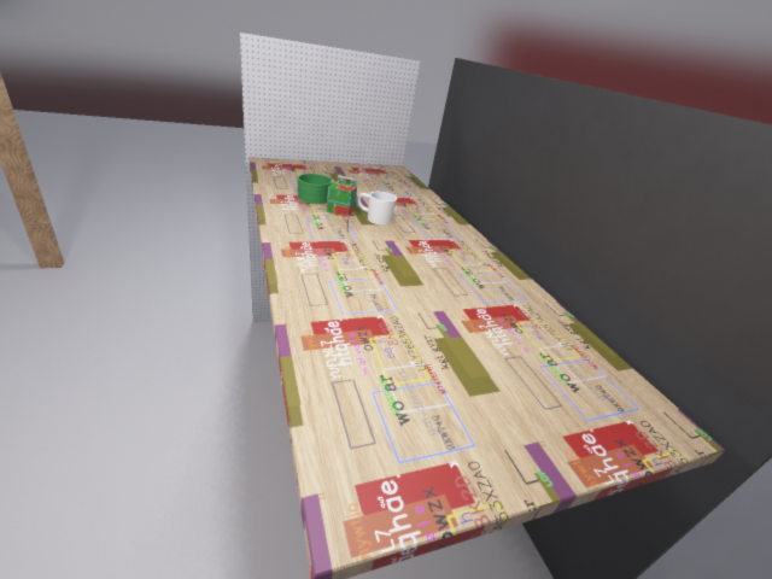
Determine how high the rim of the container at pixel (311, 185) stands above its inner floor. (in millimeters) 54
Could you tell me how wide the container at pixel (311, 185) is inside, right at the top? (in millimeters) 92
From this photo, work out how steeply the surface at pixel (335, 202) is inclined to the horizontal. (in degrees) 90
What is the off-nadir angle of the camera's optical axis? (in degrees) 58
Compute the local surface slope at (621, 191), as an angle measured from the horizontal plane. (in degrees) 90
